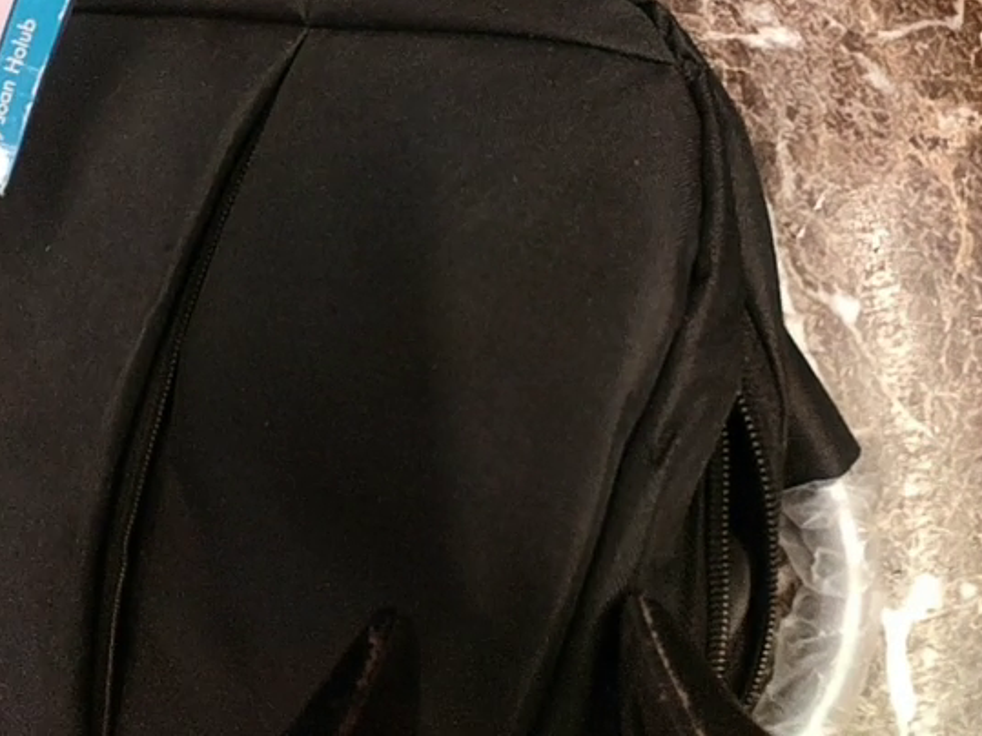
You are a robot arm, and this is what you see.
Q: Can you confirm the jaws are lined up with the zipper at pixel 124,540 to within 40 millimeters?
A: No
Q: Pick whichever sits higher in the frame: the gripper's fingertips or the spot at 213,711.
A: The gripper's fingertips
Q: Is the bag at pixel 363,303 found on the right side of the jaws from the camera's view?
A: No
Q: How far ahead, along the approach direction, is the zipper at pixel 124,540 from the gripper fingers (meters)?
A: 0.024 meters
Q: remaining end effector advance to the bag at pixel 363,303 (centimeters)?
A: 4.5 centimeters
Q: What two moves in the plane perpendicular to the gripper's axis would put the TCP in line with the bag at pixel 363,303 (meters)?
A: Left 0.029 meters, up 0.039 meters
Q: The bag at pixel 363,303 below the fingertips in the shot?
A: No
